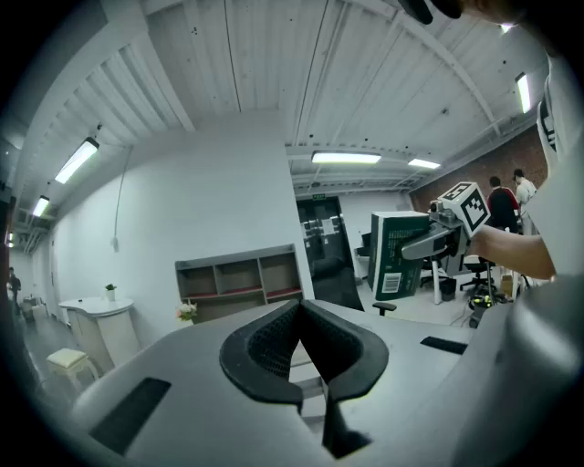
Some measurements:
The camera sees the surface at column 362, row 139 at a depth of 2026 mm.
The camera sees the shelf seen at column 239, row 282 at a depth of 988 mm.
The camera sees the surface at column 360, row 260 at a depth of 3910 mm.
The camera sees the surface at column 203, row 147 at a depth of 1114 mm.
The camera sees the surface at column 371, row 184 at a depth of 3953 mm.
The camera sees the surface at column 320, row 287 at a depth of 1378 mm.
